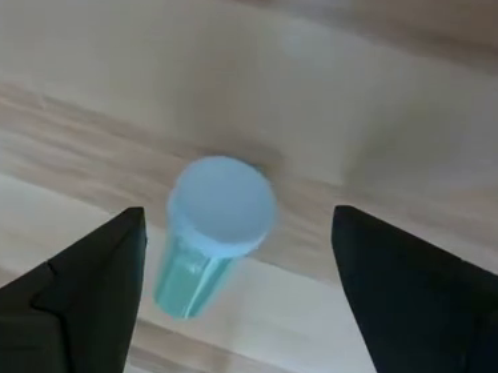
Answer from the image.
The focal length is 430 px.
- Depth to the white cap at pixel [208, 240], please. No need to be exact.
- 100 mm.
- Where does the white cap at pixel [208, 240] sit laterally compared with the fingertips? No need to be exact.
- Left: 8 mm.
